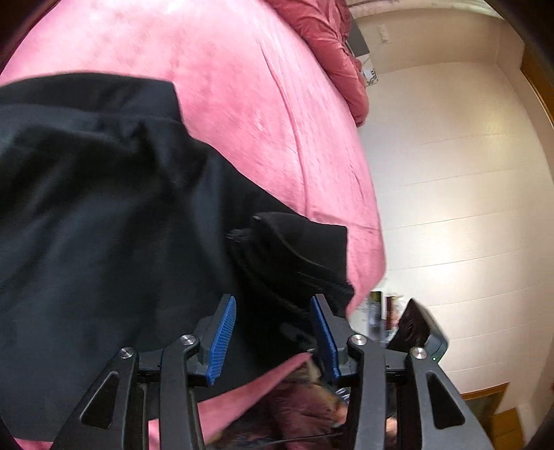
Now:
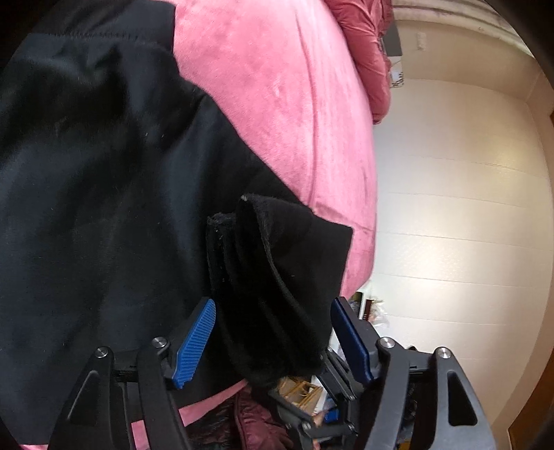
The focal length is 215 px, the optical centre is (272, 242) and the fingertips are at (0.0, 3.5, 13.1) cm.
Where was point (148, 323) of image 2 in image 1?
[194, 320]
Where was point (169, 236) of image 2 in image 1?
[203, 251]
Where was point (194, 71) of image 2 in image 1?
[194, 127]
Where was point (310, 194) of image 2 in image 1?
[306, 206]
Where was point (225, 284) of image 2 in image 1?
[249, 284]
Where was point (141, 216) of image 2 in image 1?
[180, 239]
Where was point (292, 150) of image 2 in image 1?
[282, 172]
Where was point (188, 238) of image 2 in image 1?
[218, 251]
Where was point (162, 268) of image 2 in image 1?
[199, 277]
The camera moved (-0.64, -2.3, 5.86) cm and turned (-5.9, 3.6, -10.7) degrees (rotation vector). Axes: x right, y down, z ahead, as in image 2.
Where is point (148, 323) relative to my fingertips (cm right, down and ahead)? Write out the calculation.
Match in image 1: (194, 320)
Lens distortion: too large to triangulate
Estimated depth ≈ 14.1 cm
Right of the camera ≈ -9.8 cm
Down from the camera ≈ 6.5 cm
Offset = (right, down, depth) - fingertips = (-9.8, 6.5, 14.1) - (0.0, 3.5, 13.1) = (-9.8, 3.0, 1.0) cm
Between the fingers? no
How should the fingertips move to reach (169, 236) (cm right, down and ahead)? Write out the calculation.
Match in image 1: (203, 251)
Lens distortion: small
Without the rotation = (203, 251) rotated by (5.9, -3.6, 10.7) degrees = (189, 214)
Disparity in y = 214 - 236 = -22 px
Pixels from centre = 214 - 242 = -28 px
Depth = (focal length · move down - pixels from centre · move ahead) / disparity = (215 · (-2.3) - (-28) · 5.86) / (-22) = (-494.5 - (-164.08)) / (-22) = -330.42 / (-22) = 15.0 cm
Right of the camera ≈ -7.8 cm
Down from the camera ≈ -0.4 cm
Offset = (right, down, depth) - fingertips = (-7.8, -0.4, 15.0) - (0.0, 3.5, 13.1) = (-7.8, -3.9, 1.9) cm
Between the fingers? no
